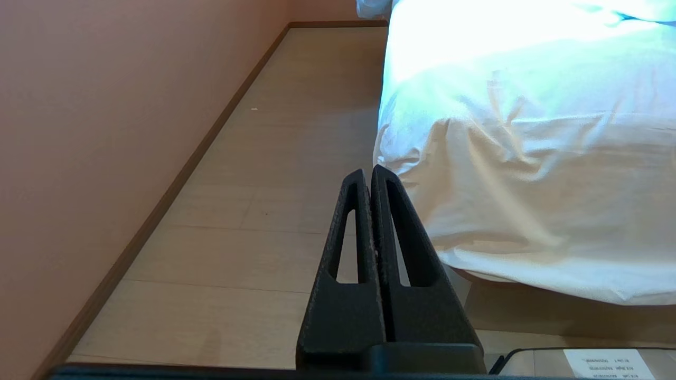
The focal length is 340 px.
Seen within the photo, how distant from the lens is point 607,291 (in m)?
0.474

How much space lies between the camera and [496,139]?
1.358 feet

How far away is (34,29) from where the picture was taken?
632 millimetres

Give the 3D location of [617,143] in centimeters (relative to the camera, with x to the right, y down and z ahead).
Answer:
(32.0, -6.0, 39.4)

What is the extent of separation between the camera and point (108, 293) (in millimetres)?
841

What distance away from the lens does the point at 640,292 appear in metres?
0.468

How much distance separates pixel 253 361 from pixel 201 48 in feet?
3.391

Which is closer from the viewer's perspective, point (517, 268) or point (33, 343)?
point (517, 268)

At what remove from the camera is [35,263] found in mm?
664

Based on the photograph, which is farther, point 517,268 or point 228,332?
point 228,332

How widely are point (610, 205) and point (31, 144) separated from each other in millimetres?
954

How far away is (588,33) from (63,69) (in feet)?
3.096

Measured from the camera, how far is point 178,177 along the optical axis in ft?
3.613

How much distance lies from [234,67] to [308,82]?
1.090 ft

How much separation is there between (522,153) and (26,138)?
82.9cm

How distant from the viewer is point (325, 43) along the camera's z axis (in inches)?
74.60

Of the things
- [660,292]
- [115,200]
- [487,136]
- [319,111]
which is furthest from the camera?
[319,111]

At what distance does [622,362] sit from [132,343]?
90.7 centimetres

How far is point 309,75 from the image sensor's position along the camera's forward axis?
5.377ft

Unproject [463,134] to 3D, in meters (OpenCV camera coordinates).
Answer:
(0.147, -0.072, 0.409)

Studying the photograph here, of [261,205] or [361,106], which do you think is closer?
[261,205]

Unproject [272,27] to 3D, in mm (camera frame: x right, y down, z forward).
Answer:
(-373, -924, 1892)

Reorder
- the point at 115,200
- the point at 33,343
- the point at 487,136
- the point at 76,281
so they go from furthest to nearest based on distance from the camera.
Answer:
the point at 115,200
the point at 76,281
the point at 33,343
the point at 487,136
